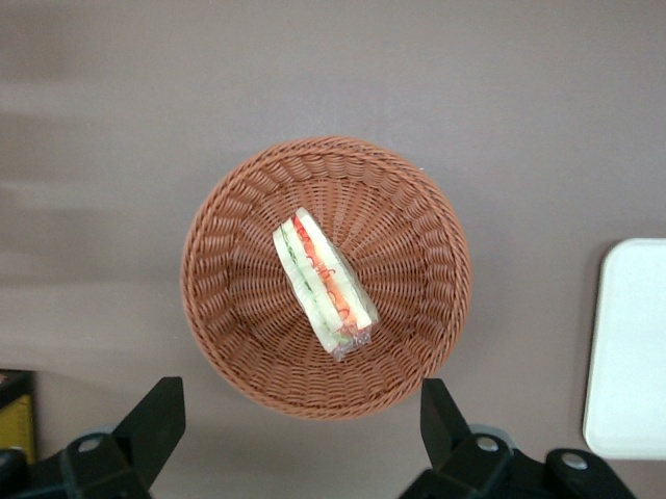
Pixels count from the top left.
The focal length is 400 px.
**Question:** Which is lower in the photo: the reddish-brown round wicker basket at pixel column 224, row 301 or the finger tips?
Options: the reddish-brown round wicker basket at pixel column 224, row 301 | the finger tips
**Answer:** the finger tips

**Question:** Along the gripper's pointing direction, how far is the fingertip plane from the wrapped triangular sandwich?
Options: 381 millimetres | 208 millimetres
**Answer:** 208 millimetres

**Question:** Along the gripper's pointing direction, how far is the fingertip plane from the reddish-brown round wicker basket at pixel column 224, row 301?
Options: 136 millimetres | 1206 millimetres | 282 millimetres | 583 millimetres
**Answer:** 282 millimetres

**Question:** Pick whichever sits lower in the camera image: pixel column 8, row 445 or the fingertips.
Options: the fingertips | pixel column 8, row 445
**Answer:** pixel column 8, row 445

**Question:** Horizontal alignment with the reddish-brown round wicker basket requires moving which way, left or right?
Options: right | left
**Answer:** left

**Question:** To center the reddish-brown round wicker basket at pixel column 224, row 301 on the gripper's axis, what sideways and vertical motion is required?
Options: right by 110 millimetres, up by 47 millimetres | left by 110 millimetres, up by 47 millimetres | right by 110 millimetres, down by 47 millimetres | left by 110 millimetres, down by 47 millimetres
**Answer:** left by 110 millimetres, down by 47 millimetres

